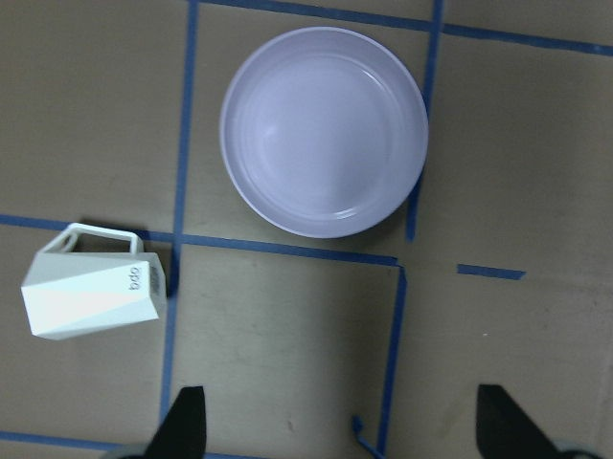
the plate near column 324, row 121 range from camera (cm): 44.8
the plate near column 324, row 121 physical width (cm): 20.1
